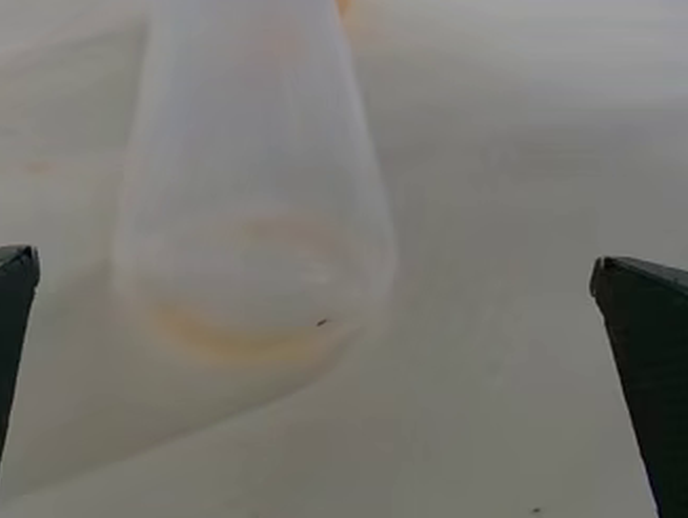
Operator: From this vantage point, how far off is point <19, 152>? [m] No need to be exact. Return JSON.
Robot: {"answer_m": 0.32}
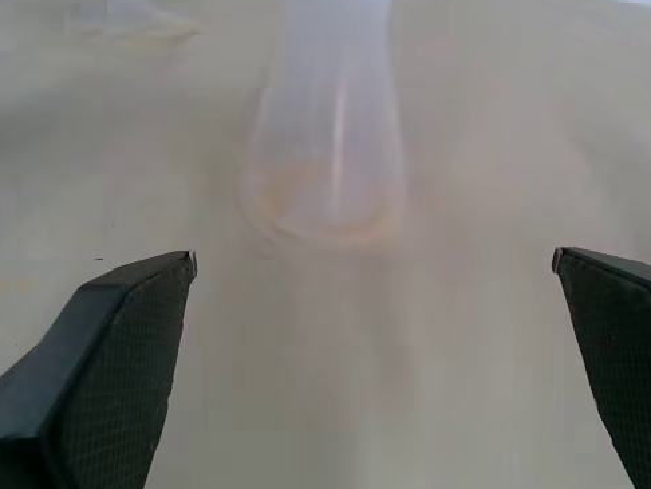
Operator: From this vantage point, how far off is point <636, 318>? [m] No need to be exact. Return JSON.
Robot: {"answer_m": 0.07}
